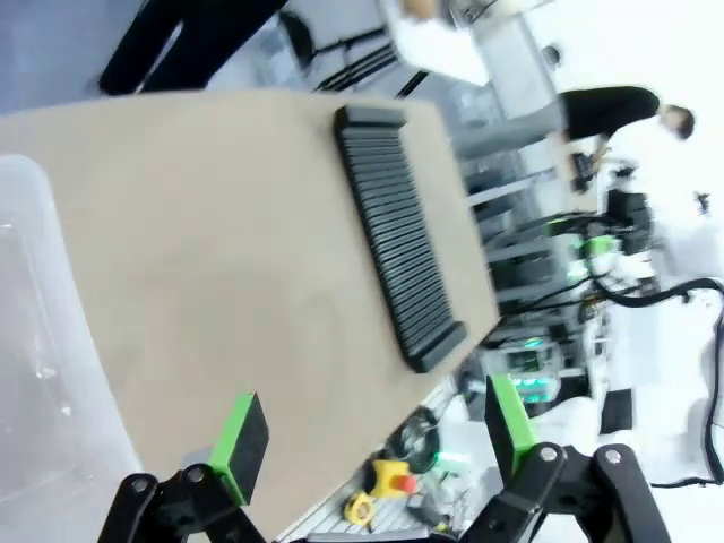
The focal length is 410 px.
(1) The spot at (x=397, y=15) is how far from the camera?
Solution: 37.8 in
(2) What distance is the spot at (x=626, y=335) from the camera at?
Solution: 86.3 in
(3) What distance is the spot at (x=431, y=65) from the camera at?
Solution: 40.3 in
